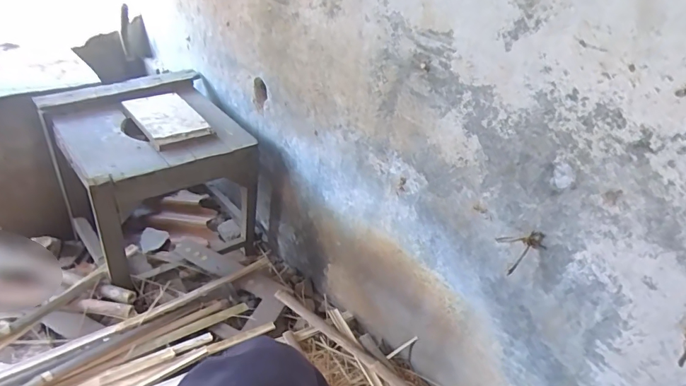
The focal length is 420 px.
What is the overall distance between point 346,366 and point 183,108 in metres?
0.862

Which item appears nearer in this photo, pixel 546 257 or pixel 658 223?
pixel 658 223

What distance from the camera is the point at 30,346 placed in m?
1.045

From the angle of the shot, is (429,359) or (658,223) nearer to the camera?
(658,223)

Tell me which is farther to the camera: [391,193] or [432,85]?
[391,193]

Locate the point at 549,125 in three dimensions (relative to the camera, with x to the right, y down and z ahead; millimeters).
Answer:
(312, -102, 643)

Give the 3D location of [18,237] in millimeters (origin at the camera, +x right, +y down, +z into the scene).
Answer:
(-998, 136, 1308)

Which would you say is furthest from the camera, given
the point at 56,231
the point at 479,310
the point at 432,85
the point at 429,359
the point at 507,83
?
the point at 56,231

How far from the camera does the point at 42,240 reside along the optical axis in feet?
4.324

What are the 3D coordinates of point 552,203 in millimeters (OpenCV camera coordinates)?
(336, 18, 681)

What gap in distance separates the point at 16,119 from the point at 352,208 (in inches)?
35.58

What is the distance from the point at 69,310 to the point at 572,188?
1171 mm

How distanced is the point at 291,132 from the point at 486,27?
0.610 metres

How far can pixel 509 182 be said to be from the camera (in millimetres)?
718

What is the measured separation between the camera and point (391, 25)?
79.1 centimetres

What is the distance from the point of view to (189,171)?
3.454 feet

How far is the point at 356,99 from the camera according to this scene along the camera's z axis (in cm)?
92.1

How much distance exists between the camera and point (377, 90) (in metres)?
0.868

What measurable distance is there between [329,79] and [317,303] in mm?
681

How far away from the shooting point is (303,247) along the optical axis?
1.299 meters

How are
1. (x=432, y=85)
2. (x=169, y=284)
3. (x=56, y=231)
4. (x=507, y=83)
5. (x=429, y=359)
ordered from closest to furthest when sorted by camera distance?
(x=507, y=83) < (x=432, y=85) < (x=429, y=359) < (x=169, y=284) < (x=56, y=231)

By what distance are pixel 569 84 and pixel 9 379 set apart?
1224mm

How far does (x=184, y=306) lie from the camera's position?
113.6cm
